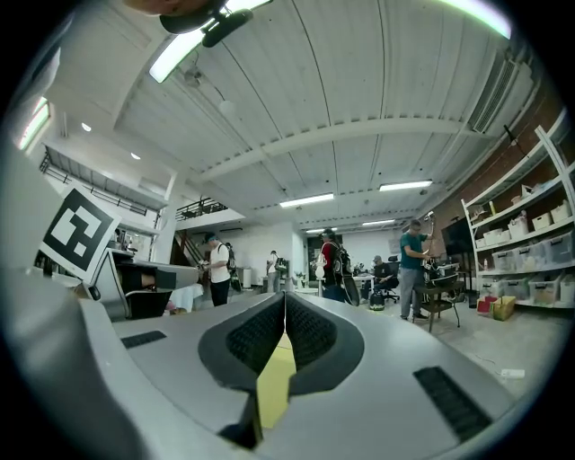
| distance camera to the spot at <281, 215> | 15.6 feet |
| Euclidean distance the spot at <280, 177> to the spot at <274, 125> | 4.0 feet |
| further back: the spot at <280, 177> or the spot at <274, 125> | The spot at <280, 177> |
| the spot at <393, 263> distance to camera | 9.8 feet |
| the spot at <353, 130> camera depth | 4.8 feet |
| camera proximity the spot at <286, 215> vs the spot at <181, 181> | The spot at <181, 181> |
